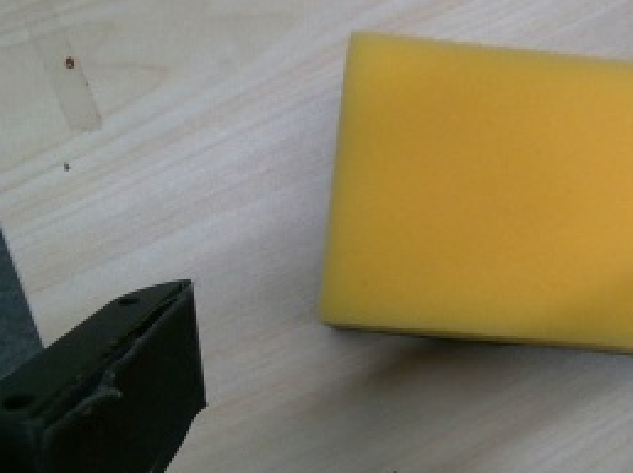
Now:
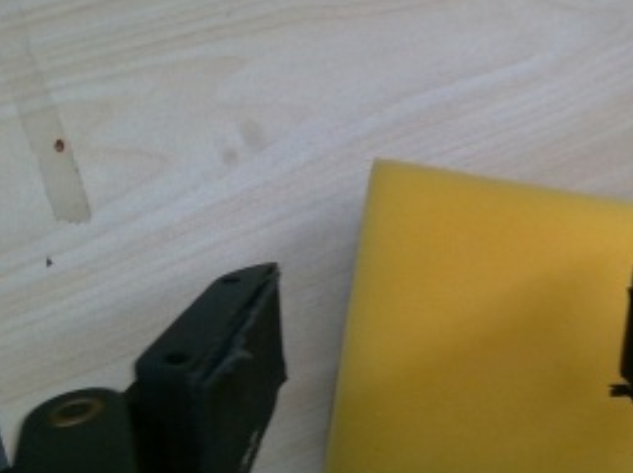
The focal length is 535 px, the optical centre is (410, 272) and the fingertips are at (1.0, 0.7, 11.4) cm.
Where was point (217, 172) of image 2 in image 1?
[215, 78]
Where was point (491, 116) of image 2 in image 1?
[471, 11]
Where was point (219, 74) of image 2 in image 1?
out of view
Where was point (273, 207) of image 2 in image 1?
[269, 105]
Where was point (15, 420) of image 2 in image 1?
[46, 307]
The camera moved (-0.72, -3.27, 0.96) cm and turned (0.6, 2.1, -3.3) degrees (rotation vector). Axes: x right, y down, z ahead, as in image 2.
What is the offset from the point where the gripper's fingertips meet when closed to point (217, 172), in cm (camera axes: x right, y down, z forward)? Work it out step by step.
Match in image 1: (215, 78)
Lens distortion: small
With the camera's turn undone = (215, 78) rotated by (-0.6, -2.1, 3.3) degrees = (205, 70)
Parallax in y = 70 - 172 = -102 px
Pixels from centre = 70 - 272 = -202 px
Depth = (focal length · move down - pixels from centre · move ahead) / parallax = (535 · (-3.27) - (-202) · 0.96) / (-102) = (-1749.45 - (-193.92)) / (-102) = -1555.53 / (-102) = 15.3 cm
Right of the camera = (x - centre x) · depth / focal length = (217 - 410) · 15.3 / 535 = -5.5 cm
Down from the camera = (y - centre y) · depth / focal length = (172 - 272) · 15.3 / 535 = -2.9 cm
Offset = (right, down, depth) - fingertips = (-5.5, -2.9, 15.3) - (1.0, 0.7, 11.4) = (-6.5, -3.6, 3.9) cm
Between the fingers? no
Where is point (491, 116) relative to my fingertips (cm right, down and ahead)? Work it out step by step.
Match in image 1: (471, 11)
Lens distortion: small
With the camera's turn undone = (471, 11) rotated by (-0.6, -2.1, 3.3) degrees = (466, 22)
Parallax in y = 22 - 116 = -94 px
Pixels from centre = 22 - 272 = -250 px
Depth = (focal length · move down - pixels from centre · move ahead) / parallax = (535 · (-3.27) - (-250) · 0.96) / (-94) = (-1749.45 - (-240)) / (-94) = -1509.45 / (-94) = 16.1 cm
Right of the camera = (x - centre x) · depth / focal length = (491 - 410) · 16.1 / 535 = 2.4 cm
Down from the camera = (y - centre y) · depth / focal length = (116 - 272) · 16.1 / 535 = -4.7 cm
Offset = (right, down, depth) - fingertips = (2.4, -4.7, 16.1) - (1.0, 0.7, 11.4) = (1.4, -5.4, 4.7) cm
Between the fingers? no
